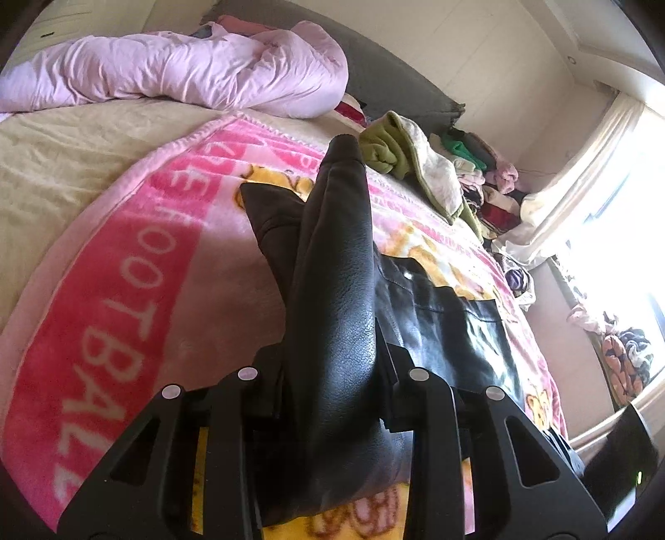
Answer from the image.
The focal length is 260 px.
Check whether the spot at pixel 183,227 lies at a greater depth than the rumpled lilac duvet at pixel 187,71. no
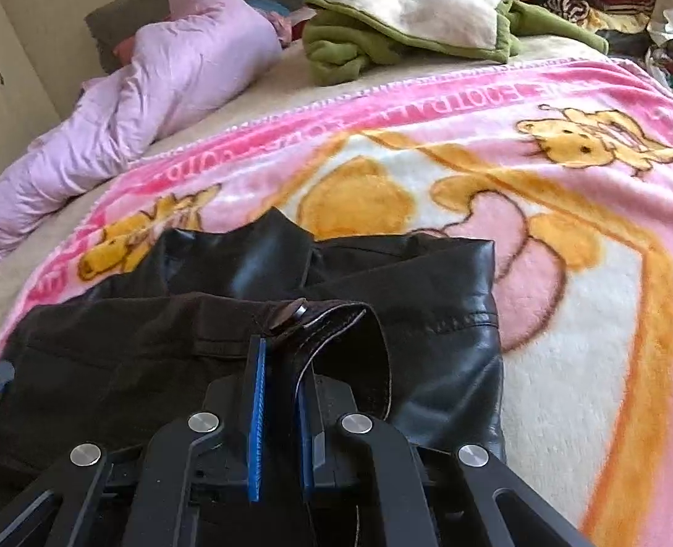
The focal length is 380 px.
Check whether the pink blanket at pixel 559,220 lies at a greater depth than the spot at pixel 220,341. yes
